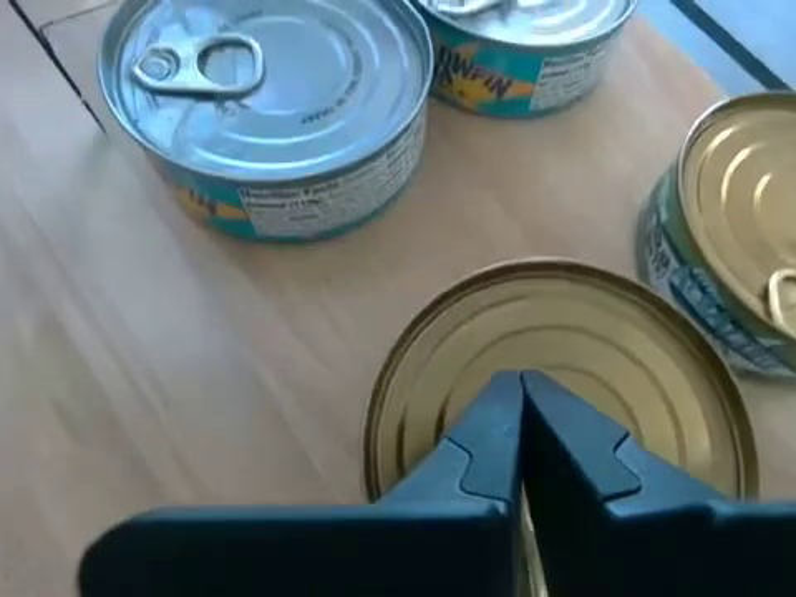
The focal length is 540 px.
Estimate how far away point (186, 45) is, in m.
0.143
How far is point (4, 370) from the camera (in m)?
0.175
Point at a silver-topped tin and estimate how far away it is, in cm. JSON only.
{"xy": [267, 100], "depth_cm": 14.1}
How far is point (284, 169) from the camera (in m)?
0.131
